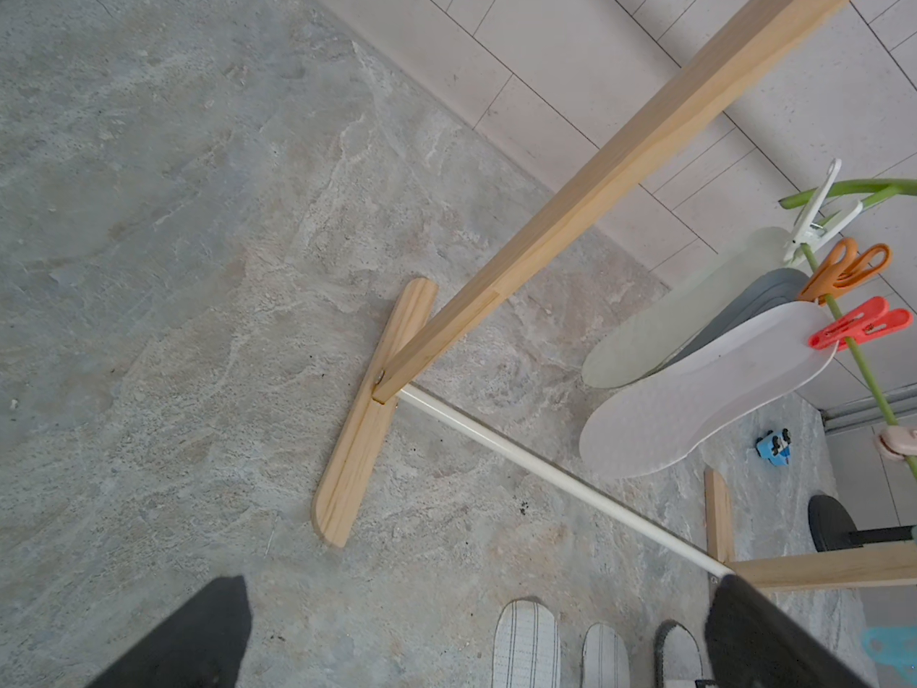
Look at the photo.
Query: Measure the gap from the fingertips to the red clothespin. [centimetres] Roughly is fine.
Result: About 30 cm straight-line.
